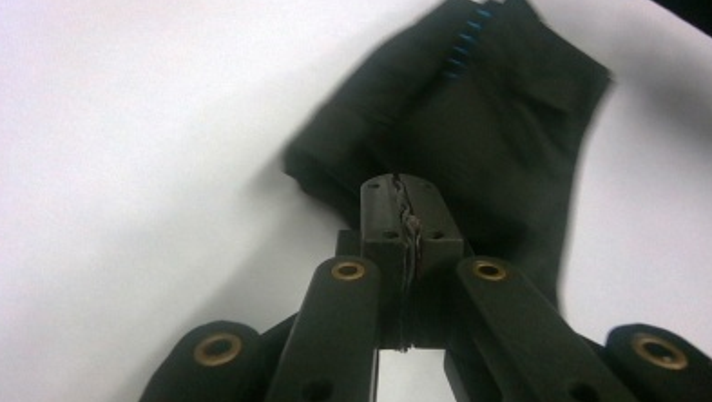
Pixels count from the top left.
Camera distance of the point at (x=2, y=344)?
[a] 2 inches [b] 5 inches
[b]
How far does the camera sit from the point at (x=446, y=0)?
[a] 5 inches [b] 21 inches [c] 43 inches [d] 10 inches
[d]
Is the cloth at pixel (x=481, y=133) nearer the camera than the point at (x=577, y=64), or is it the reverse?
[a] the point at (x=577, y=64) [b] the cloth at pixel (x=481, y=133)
[b]
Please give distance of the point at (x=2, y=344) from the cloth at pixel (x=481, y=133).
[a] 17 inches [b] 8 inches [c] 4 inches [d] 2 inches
[b]
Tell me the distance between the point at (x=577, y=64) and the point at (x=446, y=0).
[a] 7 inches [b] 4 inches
[b]
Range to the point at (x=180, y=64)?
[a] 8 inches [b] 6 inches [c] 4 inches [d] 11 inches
[a]
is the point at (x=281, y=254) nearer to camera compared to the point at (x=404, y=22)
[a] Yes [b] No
[a]
